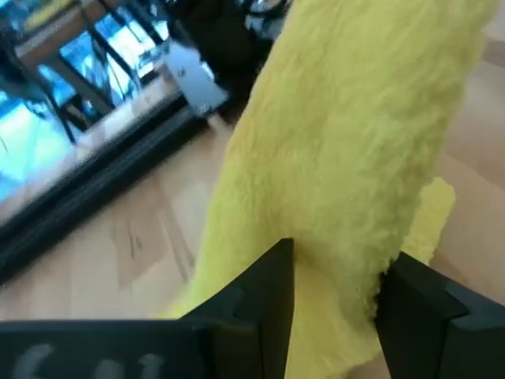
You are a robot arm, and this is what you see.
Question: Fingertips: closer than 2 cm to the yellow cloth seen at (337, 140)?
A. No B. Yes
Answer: A

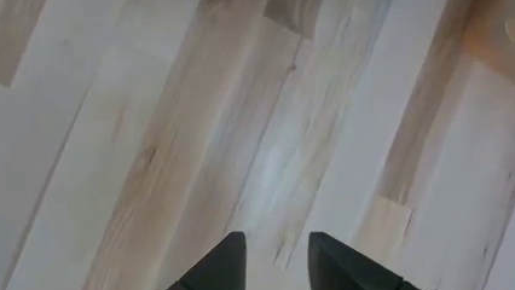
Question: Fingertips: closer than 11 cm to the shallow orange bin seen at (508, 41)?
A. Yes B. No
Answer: B

